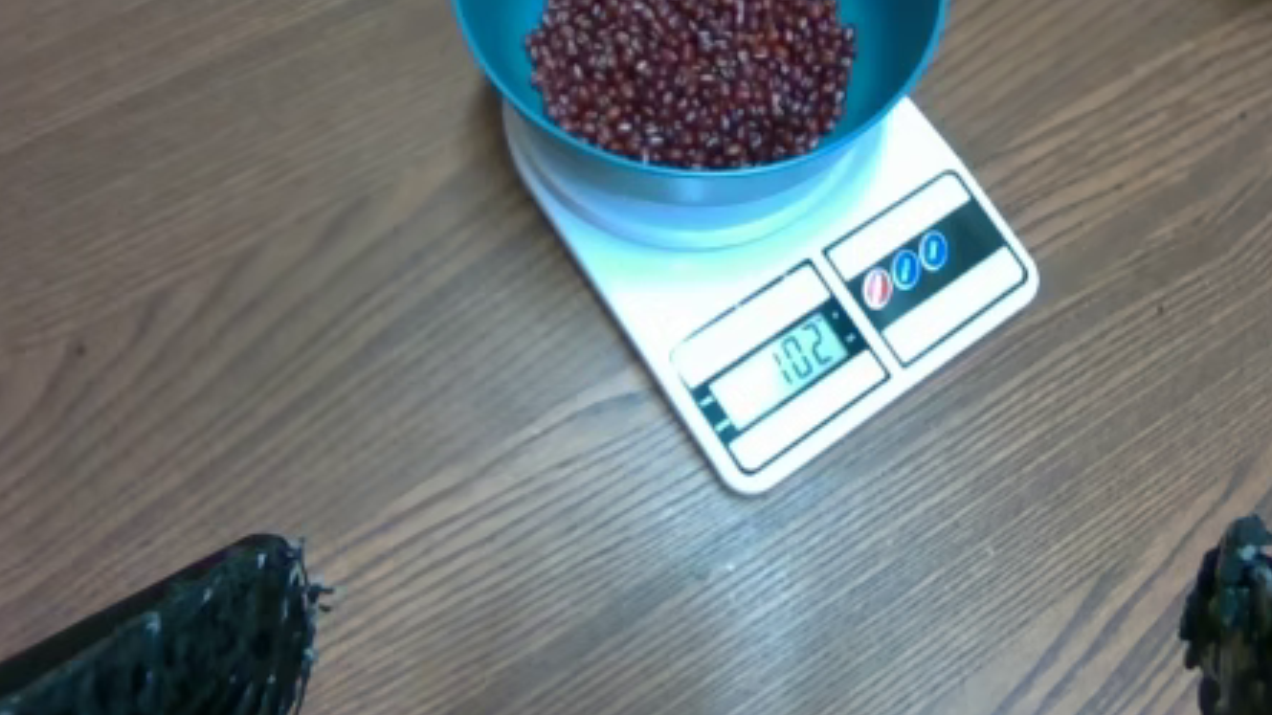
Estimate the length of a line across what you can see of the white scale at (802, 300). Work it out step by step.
Physical size ~ 15.0 cm
Edge pixels: (614, 313), (918, 111)
Size in the image = sqrt((918 - 614)**2 + (313 - 111)**2) = 365 px
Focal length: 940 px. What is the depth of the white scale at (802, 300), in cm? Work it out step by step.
Depth = focal length * physical size / size in the image = 940 * 15.0 / 365 = 38.6 cm
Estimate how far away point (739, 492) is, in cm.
34.8
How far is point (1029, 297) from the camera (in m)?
0.37
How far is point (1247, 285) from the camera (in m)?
0.40
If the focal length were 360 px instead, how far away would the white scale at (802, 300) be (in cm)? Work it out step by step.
Depth = focal length * physical size / size in the image = 360 * 15.0 / 365 = 14.8 cm
